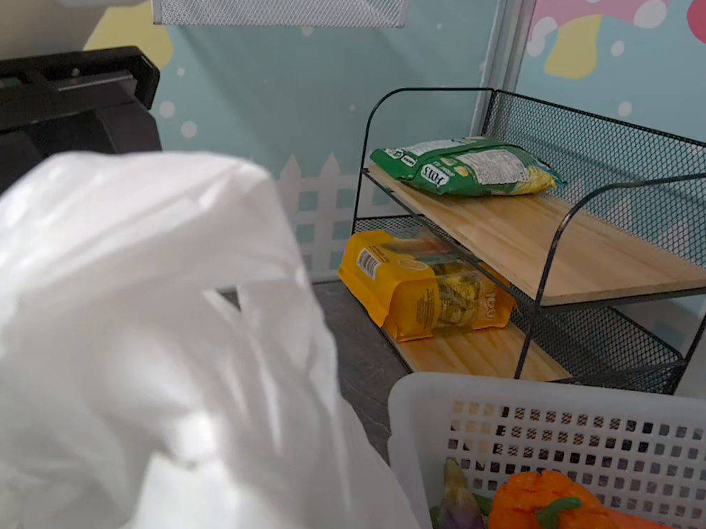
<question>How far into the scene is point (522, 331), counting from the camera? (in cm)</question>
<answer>Approximately 61 centimeters.</answer>
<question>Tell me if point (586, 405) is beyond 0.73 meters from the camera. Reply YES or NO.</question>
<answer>NO.</answer>
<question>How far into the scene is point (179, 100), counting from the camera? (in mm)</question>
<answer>Approximately 555 millimeters.</answer>
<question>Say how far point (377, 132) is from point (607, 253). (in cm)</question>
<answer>Approximately 35 centimeters.</answer>
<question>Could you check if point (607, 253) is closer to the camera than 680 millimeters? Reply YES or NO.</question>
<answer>YES.</answer>
